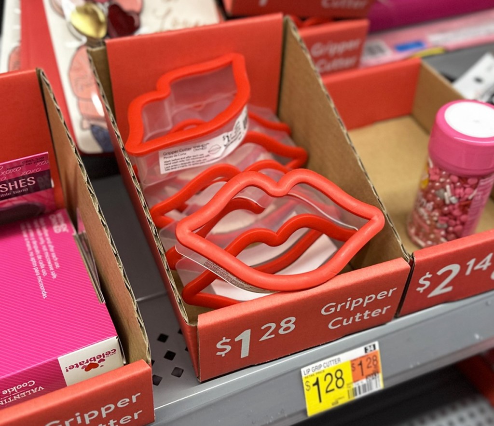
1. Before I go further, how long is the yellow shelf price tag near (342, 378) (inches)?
1.8 inches
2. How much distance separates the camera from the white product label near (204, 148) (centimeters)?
48.5 centimeters
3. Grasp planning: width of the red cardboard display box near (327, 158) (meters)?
0.125 meters
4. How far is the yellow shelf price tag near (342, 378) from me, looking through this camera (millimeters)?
467 millimeters
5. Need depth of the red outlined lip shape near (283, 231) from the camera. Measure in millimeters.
457 millimeters
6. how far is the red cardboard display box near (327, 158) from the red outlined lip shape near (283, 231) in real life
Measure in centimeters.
7.6 centimeters
